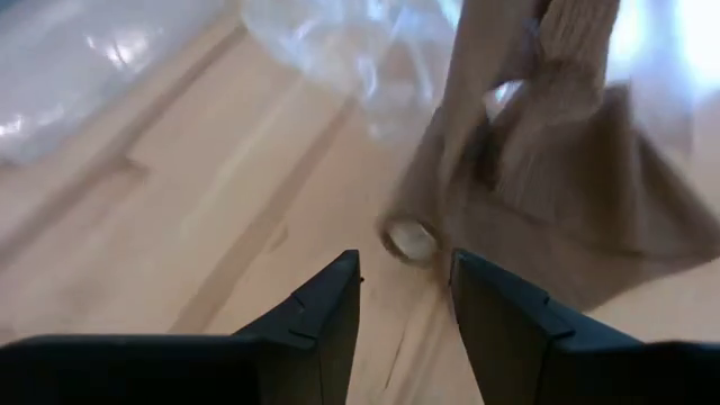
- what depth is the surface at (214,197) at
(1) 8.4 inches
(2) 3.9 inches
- 1
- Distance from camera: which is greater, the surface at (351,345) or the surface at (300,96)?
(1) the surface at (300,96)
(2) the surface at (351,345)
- 1
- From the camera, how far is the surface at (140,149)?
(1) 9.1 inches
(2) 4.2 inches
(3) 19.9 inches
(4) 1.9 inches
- 1
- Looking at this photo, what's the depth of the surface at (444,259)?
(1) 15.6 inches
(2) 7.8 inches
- 2
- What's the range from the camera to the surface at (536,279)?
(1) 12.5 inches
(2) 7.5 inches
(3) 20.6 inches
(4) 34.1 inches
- 2
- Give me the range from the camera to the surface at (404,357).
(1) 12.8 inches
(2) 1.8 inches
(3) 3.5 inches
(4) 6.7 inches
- 4
